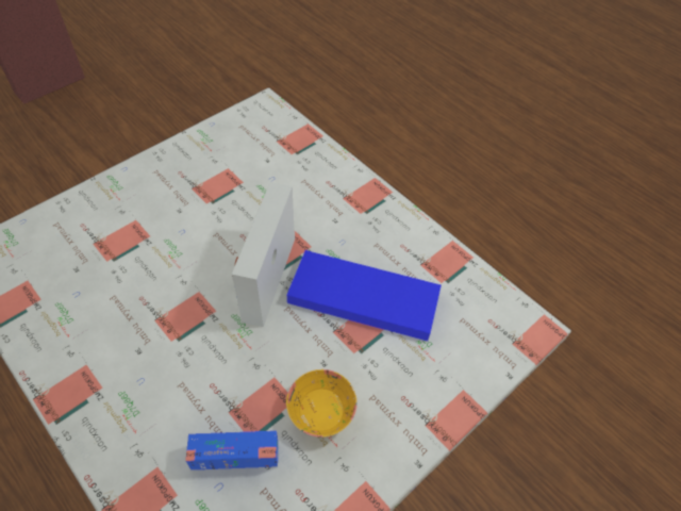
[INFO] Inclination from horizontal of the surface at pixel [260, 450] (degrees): 0 degrees
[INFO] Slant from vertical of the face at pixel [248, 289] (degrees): 0 degrees
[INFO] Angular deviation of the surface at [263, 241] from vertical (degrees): 89 degrees
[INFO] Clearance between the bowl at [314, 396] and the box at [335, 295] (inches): 3.9 inches
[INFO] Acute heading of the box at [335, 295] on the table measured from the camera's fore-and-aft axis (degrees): 76 degrees
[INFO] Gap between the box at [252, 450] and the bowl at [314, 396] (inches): 0.9 inches
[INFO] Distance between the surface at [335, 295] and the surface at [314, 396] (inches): 6.0 inches
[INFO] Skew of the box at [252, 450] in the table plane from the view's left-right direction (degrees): 3 degrees
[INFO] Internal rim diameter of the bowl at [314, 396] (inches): 3.5 inches
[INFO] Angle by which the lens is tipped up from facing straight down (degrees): 36 degrees
